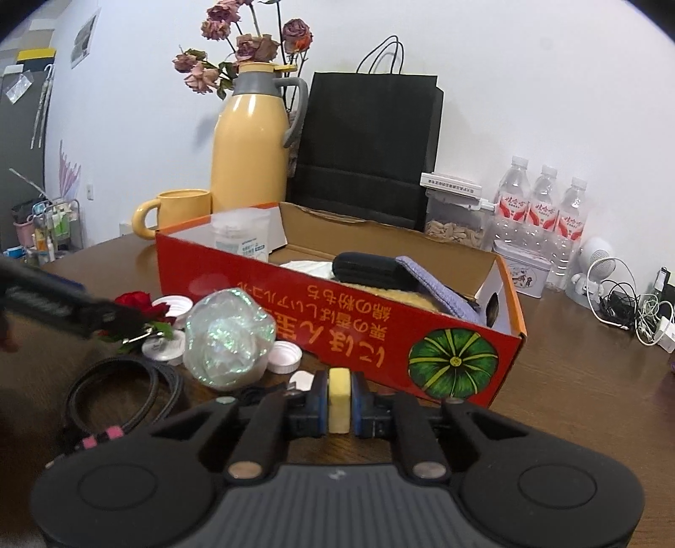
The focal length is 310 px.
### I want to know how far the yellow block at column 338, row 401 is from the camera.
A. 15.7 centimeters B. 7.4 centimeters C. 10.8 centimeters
C

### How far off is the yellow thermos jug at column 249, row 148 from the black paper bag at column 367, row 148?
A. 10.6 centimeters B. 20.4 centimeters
B

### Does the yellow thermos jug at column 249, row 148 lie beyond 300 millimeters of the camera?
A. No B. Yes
B

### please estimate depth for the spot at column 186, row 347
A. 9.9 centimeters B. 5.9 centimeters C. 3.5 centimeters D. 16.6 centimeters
D

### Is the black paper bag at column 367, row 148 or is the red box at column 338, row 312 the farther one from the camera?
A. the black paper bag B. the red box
A

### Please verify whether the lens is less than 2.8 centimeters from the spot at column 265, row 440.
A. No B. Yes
A

